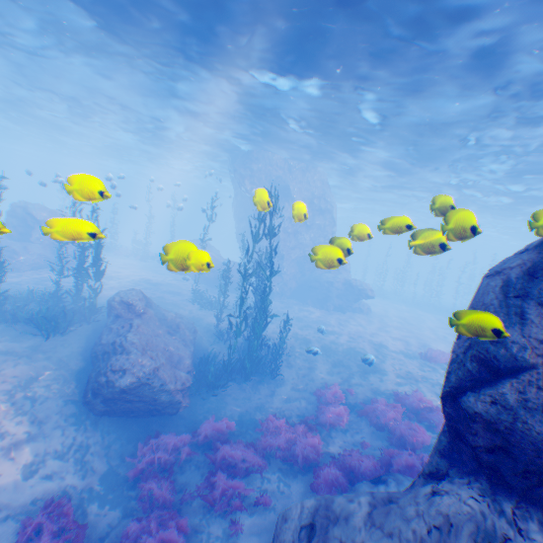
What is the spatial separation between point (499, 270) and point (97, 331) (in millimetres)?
15068

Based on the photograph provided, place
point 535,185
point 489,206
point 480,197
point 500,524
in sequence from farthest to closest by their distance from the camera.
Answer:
point 489,206 → point 480,197 → point 535,185 → point 500,524

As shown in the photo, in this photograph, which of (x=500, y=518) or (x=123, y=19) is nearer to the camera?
(x=500, y=518)

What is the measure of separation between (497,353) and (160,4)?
14.3 m

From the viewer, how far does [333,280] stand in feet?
92.8

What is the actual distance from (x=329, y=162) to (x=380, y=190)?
10240 mm

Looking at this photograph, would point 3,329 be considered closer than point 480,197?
Yes

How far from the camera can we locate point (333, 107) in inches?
649

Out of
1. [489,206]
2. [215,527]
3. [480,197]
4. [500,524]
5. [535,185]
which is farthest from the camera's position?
[489,206]

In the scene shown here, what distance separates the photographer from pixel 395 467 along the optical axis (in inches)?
351

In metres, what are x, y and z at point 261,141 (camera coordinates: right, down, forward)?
(-0.80, -10.36, 25.32)

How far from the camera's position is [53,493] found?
322 inches

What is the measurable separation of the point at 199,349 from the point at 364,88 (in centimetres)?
1448

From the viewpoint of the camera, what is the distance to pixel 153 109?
22501 millimetres

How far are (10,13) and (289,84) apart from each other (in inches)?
481

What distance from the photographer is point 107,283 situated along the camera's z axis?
22728 millimetres

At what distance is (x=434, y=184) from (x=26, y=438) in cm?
3117

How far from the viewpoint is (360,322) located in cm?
2561

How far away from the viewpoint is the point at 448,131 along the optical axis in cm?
1669

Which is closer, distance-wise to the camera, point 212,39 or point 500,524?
point 500,524

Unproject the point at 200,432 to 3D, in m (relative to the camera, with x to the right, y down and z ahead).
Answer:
(-2.40, 5.54, 10.84)

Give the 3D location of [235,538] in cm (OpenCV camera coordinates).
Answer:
(-89, 668, 788)

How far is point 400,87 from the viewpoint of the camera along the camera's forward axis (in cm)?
1332
